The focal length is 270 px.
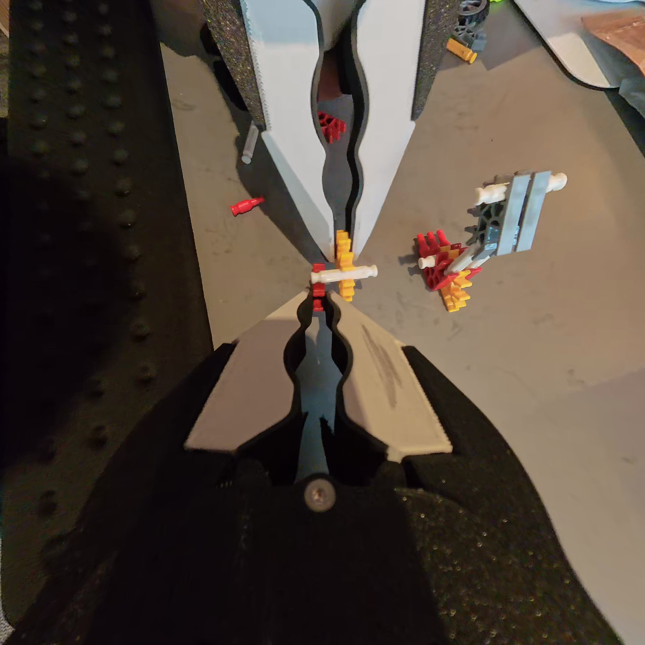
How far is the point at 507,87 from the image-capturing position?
203 mm

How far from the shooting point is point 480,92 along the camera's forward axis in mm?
202

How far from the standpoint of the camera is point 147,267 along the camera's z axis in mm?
144

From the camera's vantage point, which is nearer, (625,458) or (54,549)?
(54,549)

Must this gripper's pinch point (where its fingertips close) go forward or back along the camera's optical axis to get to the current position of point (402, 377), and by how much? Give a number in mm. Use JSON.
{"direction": "back", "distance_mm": 69}

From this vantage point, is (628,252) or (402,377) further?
(628,252)

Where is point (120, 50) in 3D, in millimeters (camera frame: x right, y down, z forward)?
(-135, -182, 182)

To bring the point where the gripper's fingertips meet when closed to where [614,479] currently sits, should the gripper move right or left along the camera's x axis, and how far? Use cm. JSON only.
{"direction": "right", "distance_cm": 14.7}

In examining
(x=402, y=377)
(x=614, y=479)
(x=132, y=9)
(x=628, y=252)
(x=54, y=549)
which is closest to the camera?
(x=402, y=377)

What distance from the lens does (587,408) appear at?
0.145 meters

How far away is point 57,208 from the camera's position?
0.153 m

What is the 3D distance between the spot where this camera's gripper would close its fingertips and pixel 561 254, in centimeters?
15.2

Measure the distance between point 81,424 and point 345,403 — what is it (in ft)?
0.428

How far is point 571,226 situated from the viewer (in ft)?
0.568

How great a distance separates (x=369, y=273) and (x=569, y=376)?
126 mm

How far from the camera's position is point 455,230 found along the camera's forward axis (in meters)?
0.173

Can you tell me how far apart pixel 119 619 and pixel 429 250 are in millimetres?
172

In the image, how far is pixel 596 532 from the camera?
13.1cm

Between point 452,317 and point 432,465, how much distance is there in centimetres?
11.6

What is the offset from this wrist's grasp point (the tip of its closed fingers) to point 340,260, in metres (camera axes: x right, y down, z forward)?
(0.009, -0.016, -0.017)

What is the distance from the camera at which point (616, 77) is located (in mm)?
199

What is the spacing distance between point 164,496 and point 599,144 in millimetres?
307

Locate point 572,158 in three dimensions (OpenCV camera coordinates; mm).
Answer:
(173, -113, 186)

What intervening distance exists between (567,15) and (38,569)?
480 millimetres

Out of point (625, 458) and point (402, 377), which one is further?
point (625, 458)

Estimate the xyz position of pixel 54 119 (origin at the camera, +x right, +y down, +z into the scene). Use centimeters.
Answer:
(-16.6, -12.6, 16.8)

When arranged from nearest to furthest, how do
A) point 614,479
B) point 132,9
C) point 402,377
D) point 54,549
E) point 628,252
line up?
point 402,377 → point 54,549 → point 614,479 → point 628,252 → point 132,9
